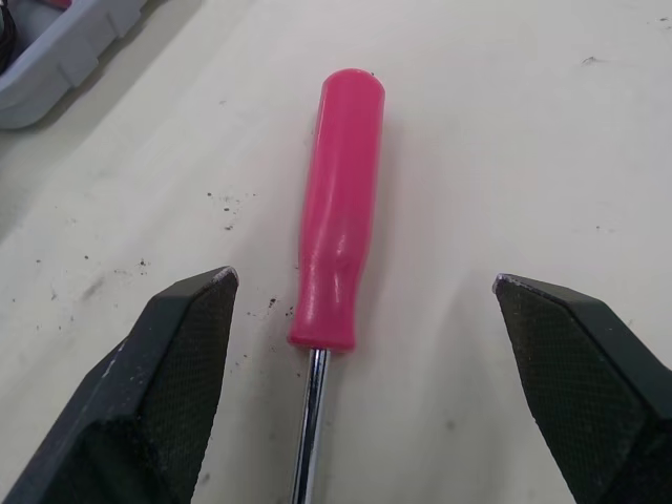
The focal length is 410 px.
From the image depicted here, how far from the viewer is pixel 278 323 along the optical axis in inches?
4.70

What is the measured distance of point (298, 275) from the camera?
0.125 m

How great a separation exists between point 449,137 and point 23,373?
0.495 ft

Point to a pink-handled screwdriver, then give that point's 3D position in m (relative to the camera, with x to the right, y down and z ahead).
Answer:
[338, 226], at (0.001, -0.008, 0.111)

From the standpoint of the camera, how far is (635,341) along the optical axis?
6.5 centimetres

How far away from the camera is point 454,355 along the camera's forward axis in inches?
4.53

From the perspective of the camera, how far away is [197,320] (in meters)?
0.074

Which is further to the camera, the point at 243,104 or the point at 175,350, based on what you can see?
the point at 243,104

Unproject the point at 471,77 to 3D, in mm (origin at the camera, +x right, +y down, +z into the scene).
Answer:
(52, -68, 153)

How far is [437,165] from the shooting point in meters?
0.139

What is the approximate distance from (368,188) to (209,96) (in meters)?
0.076

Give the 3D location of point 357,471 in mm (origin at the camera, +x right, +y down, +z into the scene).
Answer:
(6, 55, 104)

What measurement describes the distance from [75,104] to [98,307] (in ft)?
0.255

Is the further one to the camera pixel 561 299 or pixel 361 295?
pixel 361 295

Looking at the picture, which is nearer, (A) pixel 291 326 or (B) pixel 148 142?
(A) pixel 291 326

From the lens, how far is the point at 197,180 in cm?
13.8

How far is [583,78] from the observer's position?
0.508 feet

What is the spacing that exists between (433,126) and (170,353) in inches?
4.65
